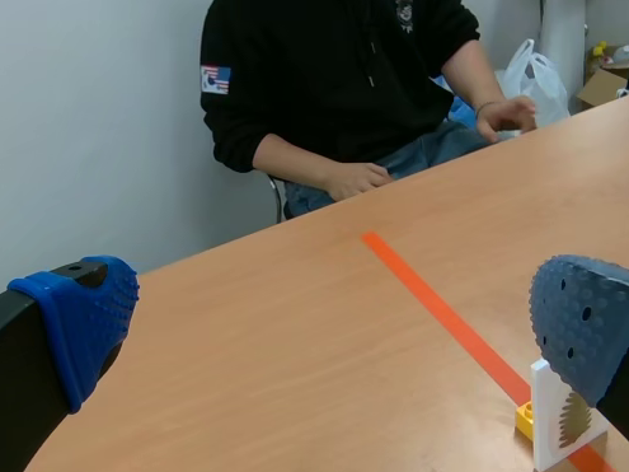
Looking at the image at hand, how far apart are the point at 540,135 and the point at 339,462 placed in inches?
22.41

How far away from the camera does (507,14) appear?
8.134 ft

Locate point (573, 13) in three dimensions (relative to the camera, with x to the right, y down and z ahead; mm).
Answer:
(1091, -937, 2163)

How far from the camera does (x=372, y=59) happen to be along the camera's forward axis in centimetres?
95.7

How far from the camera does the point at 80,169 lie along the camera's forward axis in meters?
0.894

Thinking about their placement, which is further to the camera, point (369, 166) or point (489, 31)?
point (489, 31)

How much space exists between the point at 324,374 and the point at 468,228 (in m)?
0.254

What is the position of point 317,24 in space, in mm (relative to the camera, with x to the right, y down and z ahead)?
(4, -378, 906)

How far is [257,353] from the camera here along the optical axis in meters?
0.477

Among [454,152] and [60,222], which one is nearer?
[60,222]

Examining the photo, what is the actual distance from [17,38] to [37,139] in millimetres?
158

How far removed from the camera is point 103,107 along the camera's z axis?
89.1 cm

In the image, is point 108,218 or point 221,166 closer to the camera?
point 108,218

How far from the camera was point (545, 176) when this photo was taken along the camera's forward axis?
2.094 feet

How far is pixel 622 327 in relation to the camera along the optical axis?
0.085 metres

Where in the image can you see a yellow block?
[526,420]

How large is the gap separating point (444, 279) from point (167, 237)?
706 mm

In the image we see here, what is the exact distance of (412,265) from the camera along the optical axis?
54.3 cm
